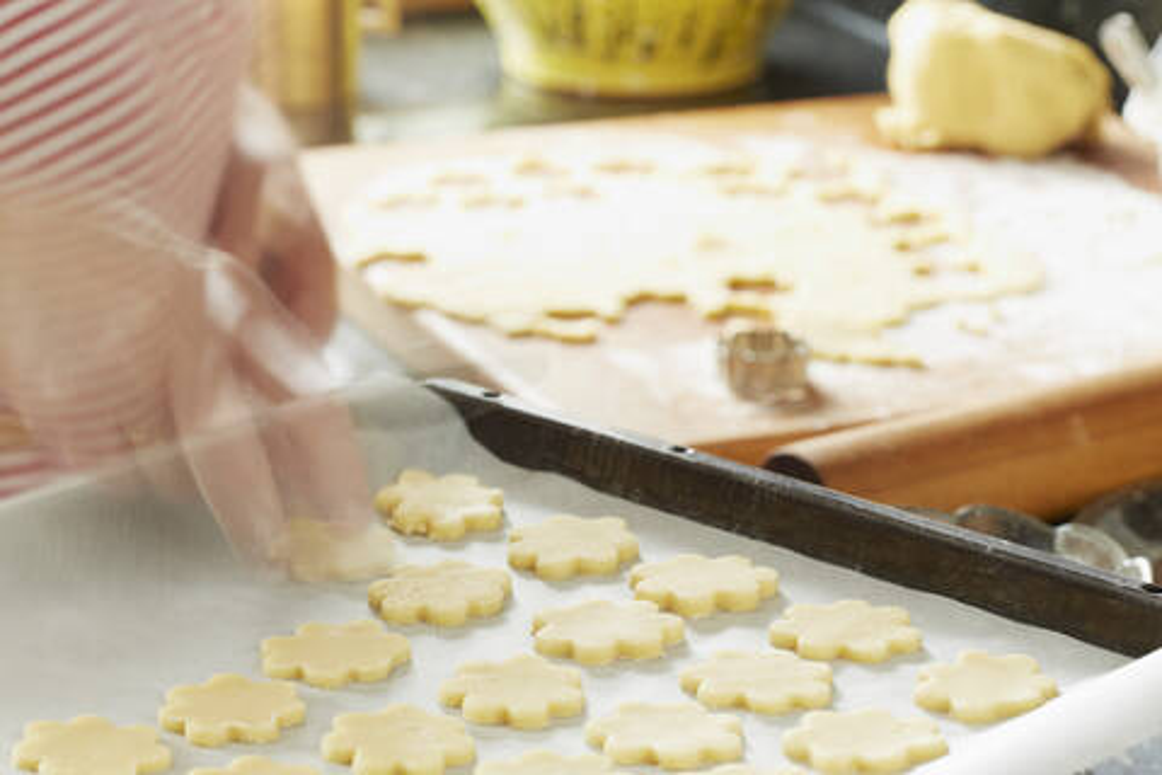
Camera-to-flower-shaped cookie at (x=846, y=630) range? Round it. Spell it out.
Thirty-five inches.
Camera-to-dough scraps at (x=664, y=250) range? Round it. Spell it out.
Fifty-five inches.
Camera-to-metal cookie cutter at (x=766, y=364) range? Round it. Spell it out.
Forty-seven inches.
